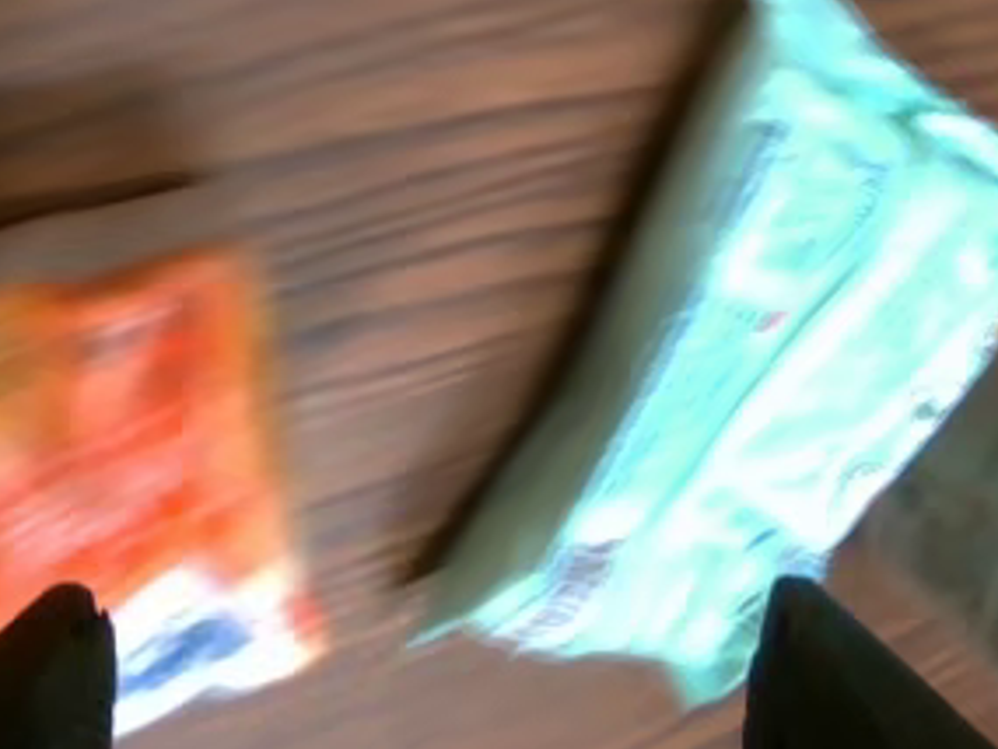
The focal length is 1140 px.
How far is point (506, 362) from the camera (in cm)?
19.7
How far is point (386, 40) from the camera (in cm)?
16.5
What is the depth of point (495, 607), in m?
0.192
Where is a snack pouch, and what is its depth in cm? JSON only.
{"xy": [845, 239], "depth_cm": 17.1}
